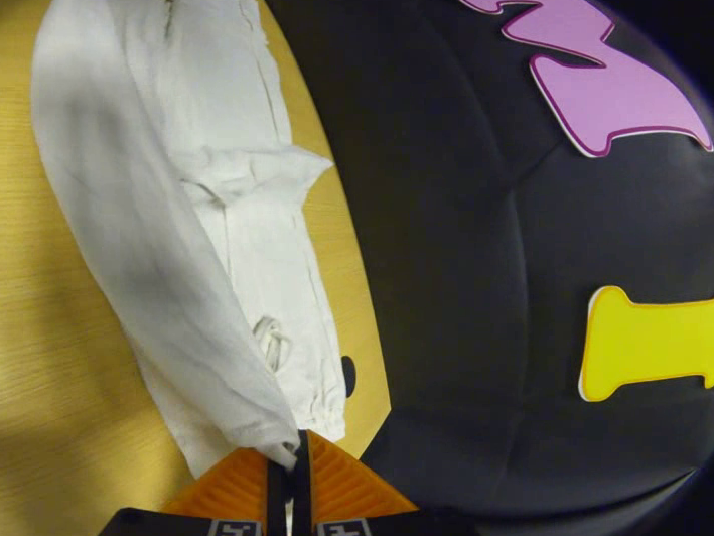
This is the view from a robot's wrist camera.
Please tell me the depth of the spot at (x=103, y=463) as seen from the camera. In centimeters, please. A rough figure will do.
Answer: 10 cm
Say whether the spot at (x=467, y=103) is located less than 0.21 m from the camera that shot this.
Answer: no
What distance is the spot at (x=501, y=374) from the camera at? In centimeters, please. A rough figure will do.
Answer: 39 cm
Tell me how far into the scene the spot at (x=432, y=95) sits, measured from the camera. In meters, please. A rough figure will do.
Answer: 0.37 m
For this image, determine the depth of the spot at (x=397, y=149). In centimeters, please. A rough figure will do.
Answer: 42 cm
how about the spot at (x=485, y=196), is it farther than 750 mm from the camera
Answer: no
